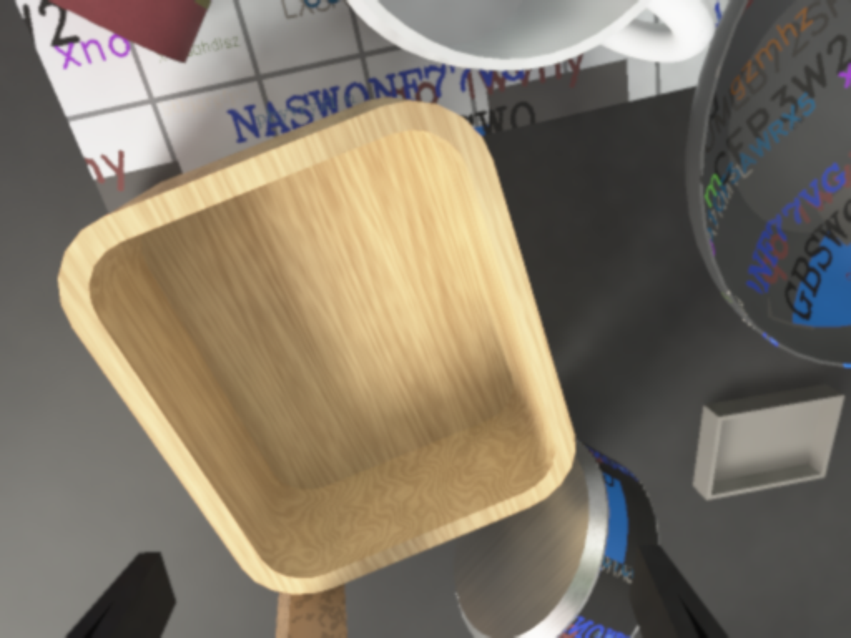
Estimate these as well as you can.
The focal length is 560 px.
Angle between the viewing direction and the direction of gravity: 24 deg
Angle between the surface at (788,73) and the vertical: 90 deg
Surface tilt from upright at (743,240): 56 deg
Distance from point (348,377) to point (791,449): 23 centimetres
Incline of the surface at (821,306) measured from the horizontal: 44 deg
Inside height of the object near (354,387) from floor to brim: 5 centimetres
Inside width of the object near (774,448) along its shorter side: 4 centimetres
